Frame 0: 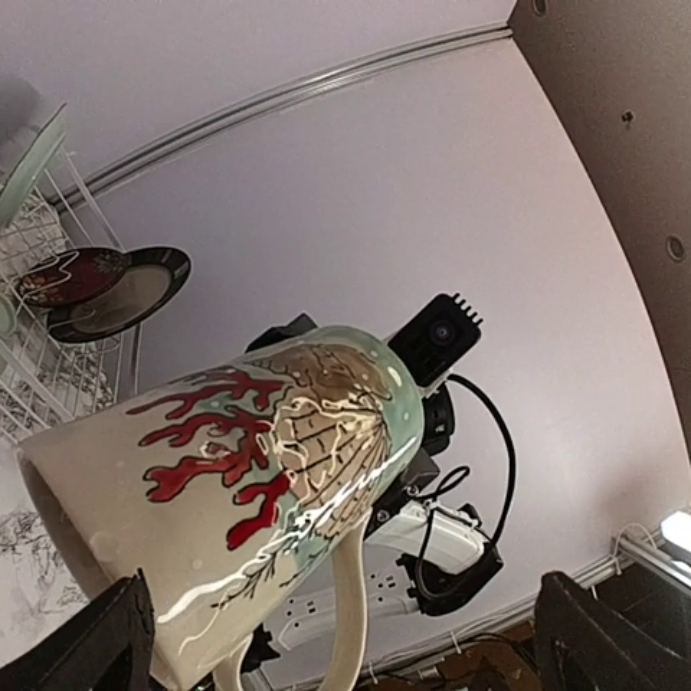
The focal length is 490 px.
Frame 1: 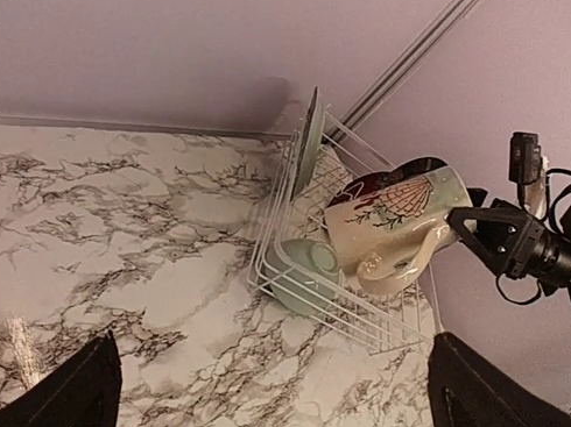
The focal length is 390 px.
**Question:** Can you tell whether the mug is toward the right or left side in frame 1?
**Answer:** right

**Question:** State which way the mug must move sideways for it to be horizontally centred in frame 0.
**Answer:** right

